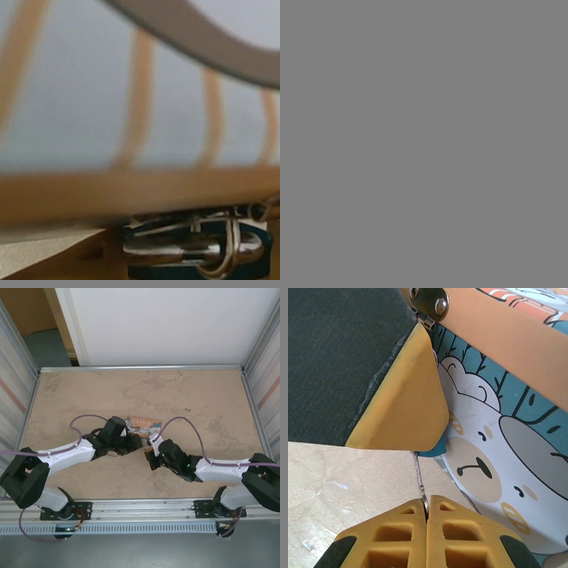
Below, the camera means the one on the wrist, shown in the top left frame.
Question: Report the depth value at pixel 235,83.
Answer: 44 mm

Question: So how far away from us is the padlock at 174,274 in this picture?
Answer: 77 mm

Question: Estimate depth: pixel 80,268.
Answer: 80 mm

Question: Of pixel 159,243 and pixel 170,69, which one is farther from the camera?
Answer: pixel 159,243

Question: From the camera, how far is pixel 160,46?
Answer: 41 mm

